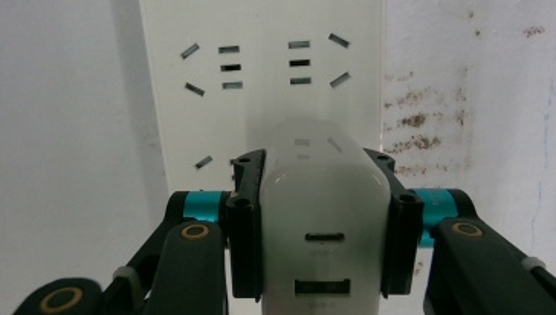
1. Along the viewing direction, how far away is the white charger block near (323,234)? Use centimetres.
approximately 7.6 centimetres
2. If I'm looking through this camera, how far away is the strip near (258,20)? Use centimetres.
approximately 11.7 centimetres
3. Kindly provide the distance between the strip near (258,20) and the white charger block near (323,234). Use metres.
approximately 0.079 metres
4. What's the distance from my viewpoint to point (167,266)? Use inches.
approximately 2.4 inches
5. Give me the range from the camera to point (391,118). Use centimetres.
approximately 15.2 centimetres
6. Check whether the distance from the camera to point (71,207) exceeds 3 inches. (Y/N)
Y
